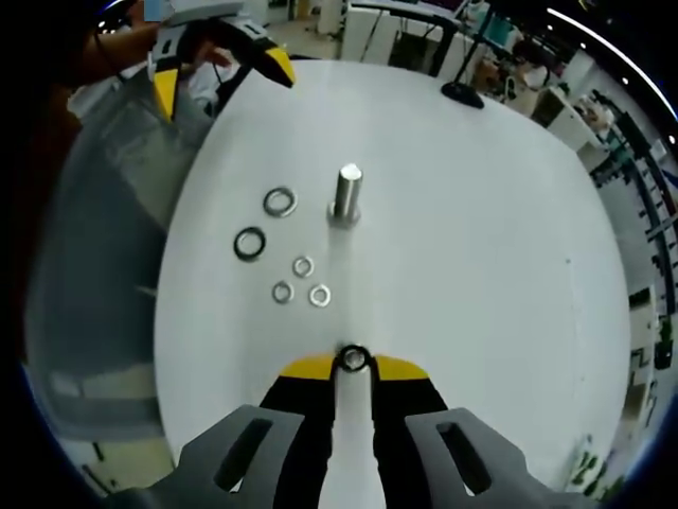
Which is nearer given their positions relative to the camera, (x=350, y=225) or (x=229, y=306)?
(x=229, y=306)

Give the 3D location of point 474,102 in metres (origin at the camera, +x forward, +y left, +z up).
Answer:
(0.340, -0.273, 0.338)

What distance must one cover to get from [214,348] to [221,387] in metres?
0.04

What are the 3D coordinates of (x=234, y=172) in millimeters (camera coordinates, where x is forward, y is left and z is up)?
(225, 133, 101)

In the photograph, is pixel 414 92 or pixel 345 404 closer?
pixel 345 404

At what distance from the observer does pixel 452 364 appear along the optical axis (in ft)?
0.59

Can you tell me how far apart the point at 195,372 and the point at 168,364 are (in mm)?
35

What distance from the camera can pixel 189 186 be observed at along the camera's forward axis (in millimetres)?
214

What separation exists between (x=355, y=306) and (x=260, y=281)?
87 millimetres

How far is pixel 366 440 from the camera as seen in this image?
0.15m

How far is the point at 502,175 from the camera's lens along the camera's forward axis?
0.28 m

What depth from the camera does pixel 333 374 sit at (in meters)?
0.09

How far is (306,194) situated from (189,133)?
0.22 m

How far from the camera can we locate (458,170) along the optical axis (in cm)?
26.5

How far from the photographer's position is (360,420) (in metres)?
0.16

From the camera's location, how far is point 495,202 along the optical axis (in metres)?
0.26

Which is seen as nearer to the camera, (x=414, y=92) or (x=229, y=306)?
(x=229, y=306)

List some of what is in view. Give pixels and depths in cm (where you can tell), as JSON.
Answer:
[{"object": "large bolt", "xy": [348, 193], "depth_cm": 17.0}, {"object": "small washer", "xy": [354, 360]}]
